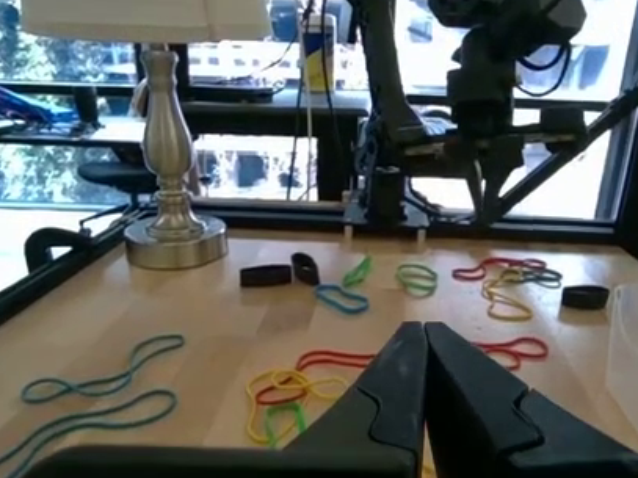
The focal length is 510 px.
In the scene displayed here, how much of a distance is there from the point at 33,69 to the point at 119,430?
3243 millimetres

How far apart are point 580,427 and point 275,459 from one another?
0.144ft

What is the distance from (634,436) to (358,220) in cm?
47.2

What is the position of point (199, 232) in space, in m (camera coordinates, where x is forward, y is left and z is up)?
(0.655, 0.148, 0.007)

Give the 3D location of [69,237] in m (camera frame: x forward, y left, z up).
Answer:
(0.647, 0.303, 0.001)

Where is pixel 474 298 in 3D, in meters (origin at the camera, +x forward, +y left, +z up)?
(0.545, -0.171, -0.066)

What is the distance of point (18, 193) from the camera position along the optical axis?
3.687 meters

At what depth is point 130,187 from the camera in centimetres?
288.2

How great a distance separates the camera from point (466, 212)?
30.41 inches

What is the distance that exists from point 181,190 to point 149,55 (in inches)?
6.21

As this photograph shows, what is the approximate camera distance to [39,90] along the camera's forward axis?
2.707m

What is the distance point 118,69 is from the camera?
3.004 m

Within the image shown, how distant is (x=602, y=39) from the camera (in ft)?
8.619

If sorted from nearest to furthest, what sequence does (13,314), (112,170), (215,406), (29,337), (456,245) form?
(215,406) < (29,337) < (13,314) < (456,245) < (112,170)

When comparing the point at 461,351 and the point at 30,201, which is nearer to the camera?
the point at 461,351

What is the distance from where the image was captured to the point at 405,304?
0.533m

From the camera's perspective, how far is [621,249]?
0.700 metres

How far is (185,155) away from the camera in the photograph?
0.633m

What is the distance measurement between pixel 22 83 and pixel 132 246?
8.811 feet

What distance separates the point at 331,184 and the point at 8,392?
0.757 m

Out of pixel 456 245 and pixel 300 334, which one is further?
pixel 456 245

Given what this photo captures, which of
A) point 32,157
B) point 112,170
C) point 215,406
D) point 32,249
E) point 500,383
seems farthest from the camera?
point 32,157

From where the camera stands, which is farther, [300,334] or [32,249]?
[32,249]
